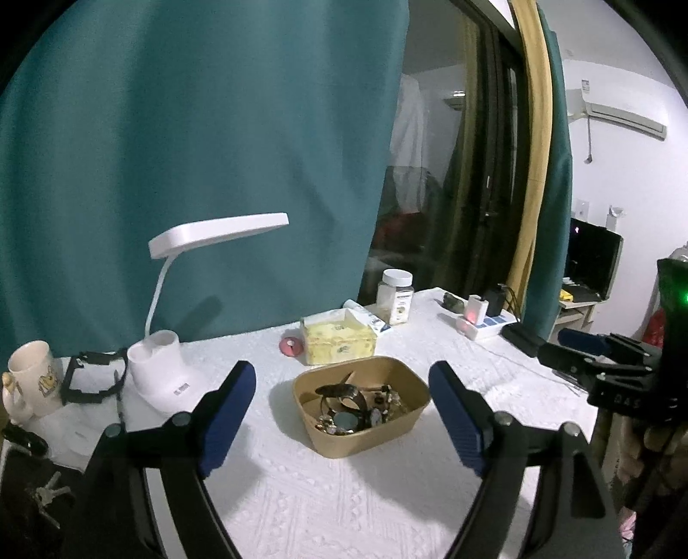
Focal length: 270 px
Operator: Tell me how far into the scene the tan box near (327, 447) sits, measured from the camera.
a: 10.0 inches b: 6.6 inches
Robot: a
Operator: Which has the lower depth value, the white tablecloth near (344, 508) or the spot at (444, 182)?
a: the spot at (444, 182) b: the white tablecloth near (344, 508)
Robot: b
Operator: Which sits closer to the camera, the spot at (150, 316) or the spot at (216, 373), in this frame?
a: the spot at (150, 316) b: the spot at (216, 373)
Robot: a
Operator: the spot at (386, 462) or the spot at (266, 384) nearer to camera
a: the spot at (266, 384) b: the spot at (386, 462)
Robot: b
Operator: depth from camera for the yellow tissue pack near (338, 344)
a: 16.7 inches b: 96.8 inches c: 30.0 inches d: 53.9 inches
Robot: a
